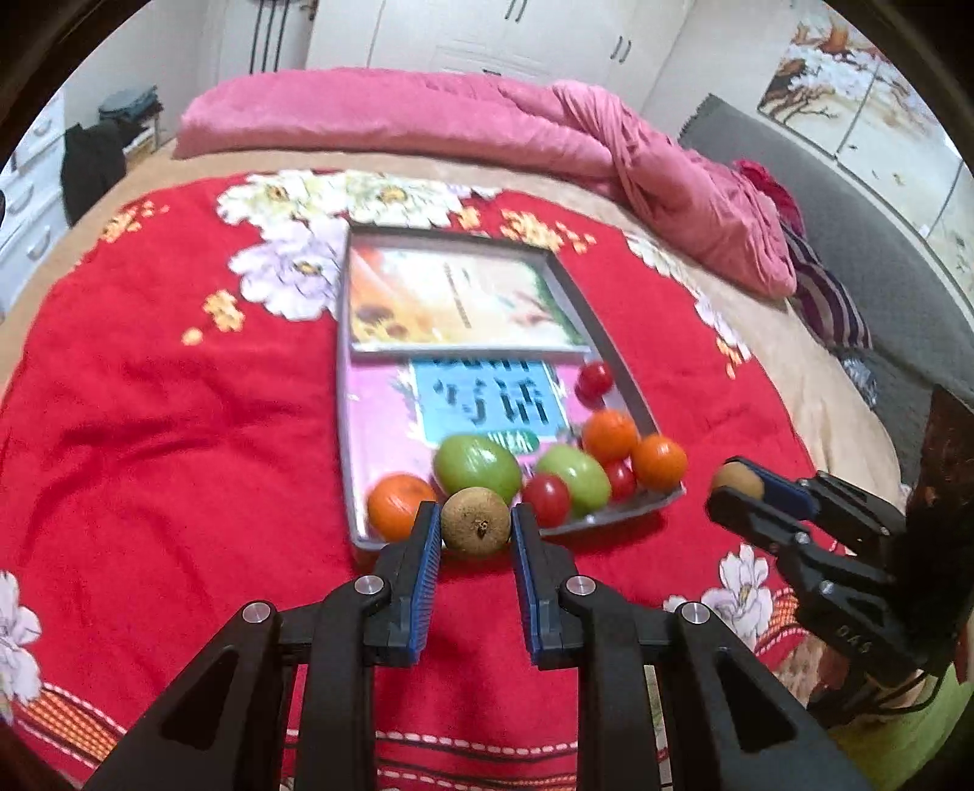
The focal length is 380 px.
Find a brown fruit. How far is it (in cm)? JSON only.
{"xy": [475, 522], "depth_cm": 10.9}
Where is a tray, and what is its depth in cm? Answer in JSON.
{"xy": [606, 351], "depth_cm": 32.2}
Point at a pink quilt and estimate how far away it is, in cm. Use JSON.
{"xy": [487, 122], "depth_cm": 56.8}
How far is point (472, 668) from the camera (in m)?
0.17
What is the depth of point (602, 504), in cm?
21.5
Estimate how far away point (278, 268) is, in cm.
28.2
